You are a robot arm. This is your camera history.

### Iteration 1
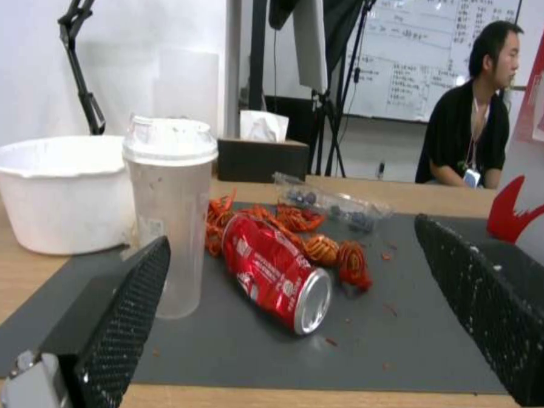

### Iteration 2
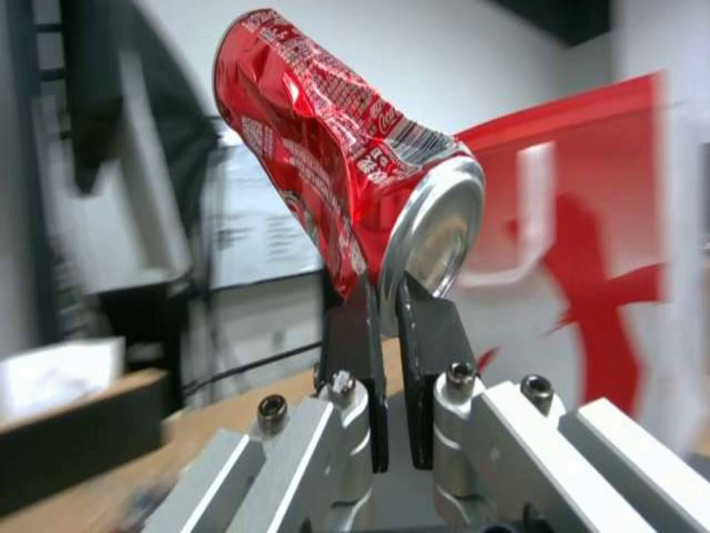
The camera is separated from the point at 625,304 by 34.5 cm.
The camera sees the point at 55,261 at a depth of 63.9 cm.
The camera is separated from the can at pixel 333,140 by 15.6 cm.
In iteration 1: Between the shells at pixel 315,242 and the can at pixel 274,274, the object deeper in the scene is the shells.
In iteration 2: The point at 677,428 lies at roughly 32.3 cm from the camera.
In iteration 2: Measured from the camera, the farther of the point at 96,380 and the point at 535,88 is the point at 535,88.
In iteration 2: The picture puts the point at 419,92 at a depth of 372.6 cm.
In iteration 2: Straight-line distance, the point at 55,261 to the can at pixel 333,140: 71.8 cm.
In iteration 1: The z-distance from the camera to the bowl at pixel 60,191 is 34.7 cm.
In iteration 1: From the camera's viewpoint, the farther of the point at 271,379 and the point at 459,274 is the point at 271,379.
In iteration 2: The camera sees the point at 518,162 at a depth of 39.8 cm.
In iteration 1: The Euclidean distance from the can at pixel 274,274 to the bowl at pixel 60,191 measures 27.0 cm.
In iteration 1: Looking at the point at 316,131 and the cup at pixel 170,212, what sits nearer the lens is the cup at pixel 170,212.
